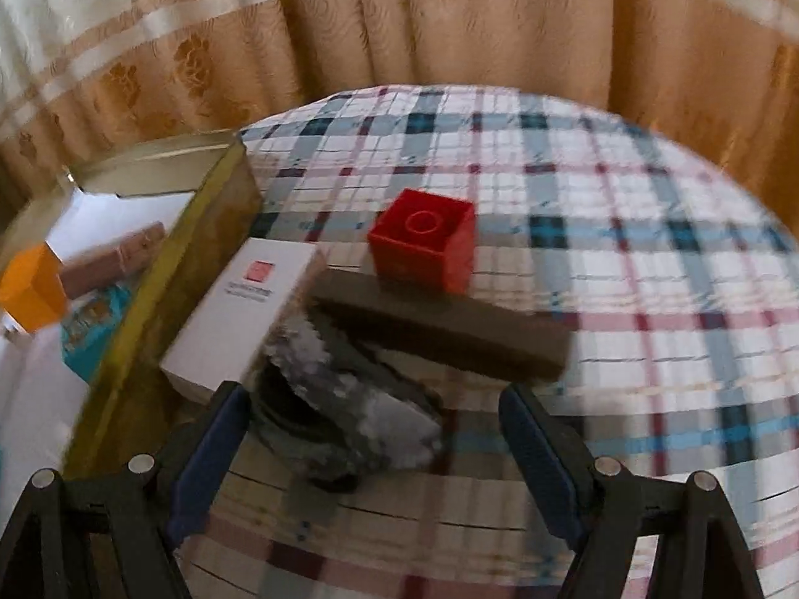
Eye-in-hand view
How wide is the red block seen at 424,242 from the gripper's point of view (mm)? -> ~41 mm
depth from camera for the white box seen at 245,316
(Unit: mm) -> ~144 mm
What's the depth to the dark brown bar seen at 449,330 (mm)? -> ~128 mm
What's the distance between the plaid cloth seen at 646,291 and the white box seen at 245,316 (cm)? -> ~17.7 cm
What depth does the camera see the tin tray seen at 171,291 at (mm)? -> ~147 mm
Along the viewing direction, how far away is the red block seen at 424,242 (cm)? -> ~13.7 cm
